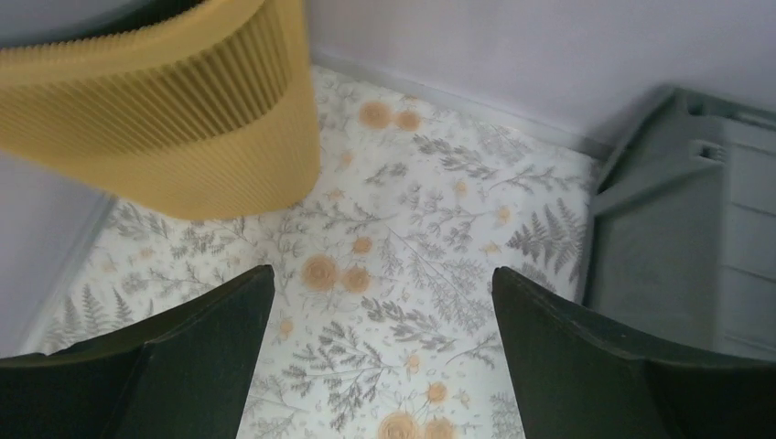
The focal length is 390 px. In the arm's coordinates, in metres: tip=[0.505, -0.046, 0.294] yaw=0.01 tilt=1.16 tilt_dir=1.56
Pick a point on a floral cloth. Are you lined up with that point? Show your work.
Floral cloth: pixel (446, 200)
Spot straight below the gripper: (375, 315)
Error right in the image ≈ 0.080 m
Error up in the image ≈ 0.131 m
Image right, in the arm's axes = (cos(yaw), sin(yaw)) = (cos(0.01), sin(0.01)) = (1.000, 0.010)
Image up, in the arm's axes = (-sin(yaw), cos(yaw)) = (-0.010, 1.000)
Move = error right · image right + error up · image up = 0.080 · (1.000, 0.010) + 0.131 · (-0.010, 1.000) = (0.079, 0.132) m
Goal = tip + move = (0.505, -0.046) + (0.079, 0.132) = (0.584, 0.086) m
Length of the move = √(0.079² + 0.132²) = 0.154 m
Lined up (within 0.02 m)? 0.154 ≥ 0.02, so no
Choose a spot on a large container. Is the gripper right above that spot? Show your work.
Large container: pixel (680, 255)
Spot straight below the gripper: (375, 315)
Error right in the image ≈ 0.246 m
Error up in the image ≈ 0.041 m
Image right, in the arm's axes = (cos(yaw), sin(yaw)) = (cos(0.01), sin(0.01)) = (1.000, 0.010)
Image up, in the arm's axes = (-sin(yaw), cos(yaw)) = (-0.010, 1.000)
Move = error right · image right + error up · image up = 0.246 · (1.000, 0.010) + 0.041 · (-0.010, 1.000) = (0.246, 0.043) m
Goal = tip + move = (0.505, -0.046) + (0.246, 0.043) = (0.751, -0.003) m
Length of the move = √(0.246² + 0.043²) = 0.250 m
Lined up (within 0.02 m)? 0.250 ≥ 0.02, so no
